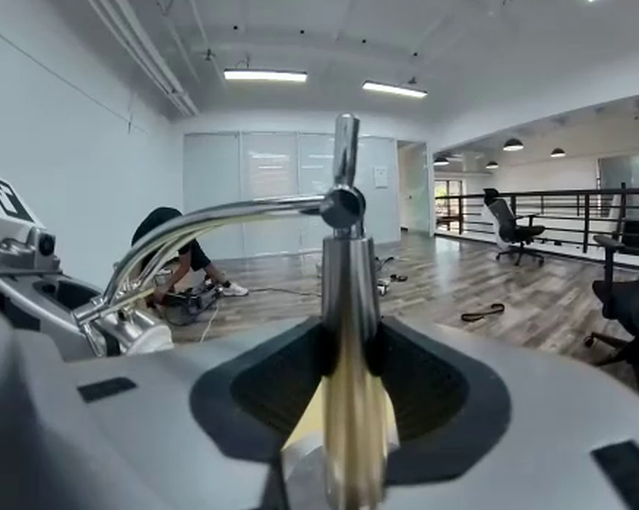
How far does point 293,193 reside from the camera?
13.595 feet

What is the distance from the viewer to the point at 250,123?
12.117 feet

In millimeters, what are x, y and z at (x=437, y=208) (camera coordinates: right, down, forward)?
(3019, -1124, 5024)

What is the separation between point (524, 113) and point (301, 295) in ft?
13.849

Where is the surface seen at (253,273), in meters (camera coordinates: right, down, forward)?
(-0.953, 0.288, 3.226)

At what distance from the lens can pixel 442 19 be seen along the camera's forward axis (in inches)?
70.08

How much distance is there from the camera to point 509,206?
104.25 inches

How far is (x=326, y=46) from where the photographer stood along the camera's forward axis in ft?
8.514

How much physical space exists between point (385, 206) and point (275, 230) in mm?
2347

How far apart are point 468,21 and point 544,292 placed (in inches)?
152.15

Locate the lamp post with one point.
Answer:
(350, 326)

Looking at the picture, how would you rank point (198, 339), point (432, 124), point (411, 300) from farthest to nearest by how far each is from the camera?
1. point (432, 124)
2. point (411, 300)
3. point (198, 339)

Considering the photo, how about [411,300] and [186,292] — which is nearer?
[411,300]

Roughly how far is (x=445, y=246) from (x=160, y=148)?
5.456 m

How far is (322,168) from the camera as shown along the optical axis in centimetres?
413.5

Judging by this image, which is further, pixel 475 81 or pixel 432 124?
pixel 432 124

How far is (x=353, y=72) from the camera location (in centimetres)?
333.7

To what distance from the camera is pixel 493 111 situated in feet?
8.579
